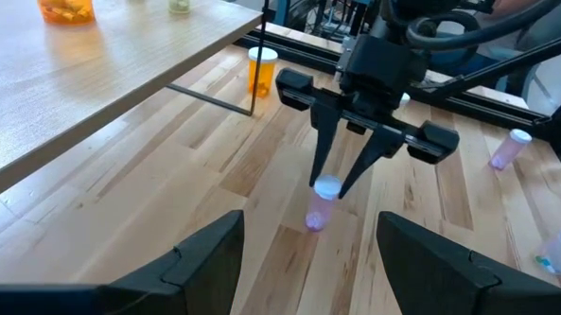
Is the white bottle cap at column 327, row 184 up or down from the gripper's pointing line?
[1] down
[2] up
1
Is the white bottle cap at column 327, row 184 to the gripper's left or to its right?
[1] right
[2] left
1
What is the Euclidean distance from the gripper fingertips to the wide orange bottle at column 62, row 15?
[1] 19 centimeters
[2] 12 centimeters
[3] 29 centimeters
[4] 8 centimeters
3
